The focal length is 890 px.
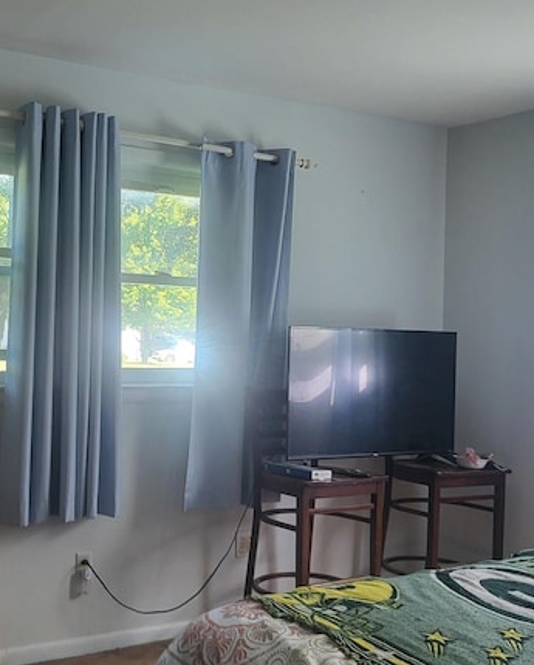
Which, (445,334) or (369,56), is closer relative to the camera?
(369,56)

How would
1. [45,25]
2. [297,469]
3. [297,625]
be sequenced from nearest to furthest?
[297,625] → [45,25] → [297,469]

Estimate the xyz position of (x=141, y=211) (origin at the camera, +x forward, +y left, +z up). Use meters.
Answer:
(3.87, 0.55, 0.53)

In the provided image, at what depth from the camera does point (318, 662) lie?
1.90 meters

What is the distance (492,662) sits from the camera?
6.35 feet

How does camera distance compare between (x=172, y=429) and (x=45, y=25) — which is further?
(x=172, y=429)

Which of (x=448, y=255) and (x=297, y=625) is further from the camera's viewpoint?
(x=448, y=255)

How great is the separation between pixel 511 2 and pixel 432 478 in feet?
6.60

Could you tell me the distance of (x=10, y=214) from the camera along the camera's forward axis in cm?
347

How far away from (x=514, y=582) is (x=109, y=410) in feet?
5.48

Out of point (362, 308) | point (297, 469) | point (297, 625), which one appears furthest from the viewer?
point (362, 308)

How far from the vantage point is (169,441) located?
385 centimetres

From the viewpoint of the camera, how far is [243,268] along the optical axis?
3.90 m

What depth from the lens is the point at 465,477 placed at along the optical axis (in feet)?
13.3

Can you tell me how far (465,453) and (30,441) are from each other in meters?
1.99

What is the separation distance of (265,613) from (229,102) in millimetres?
2534

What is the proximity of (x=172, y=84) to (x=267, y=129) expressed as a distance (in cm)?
52

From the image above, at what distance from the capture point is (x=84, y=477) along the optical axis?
3.46 metres

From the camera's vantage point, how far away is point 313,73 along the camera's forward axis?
376cm

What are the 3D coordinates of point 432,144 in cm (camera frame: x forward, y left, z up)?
(473, -86, 98)

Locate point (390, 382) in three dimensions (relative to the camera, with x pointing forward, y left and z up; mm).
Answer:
(4143, -559, -228)

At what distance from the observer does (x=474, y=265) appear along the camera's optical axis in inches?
181

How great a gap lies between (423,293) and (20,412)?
7.54 ft
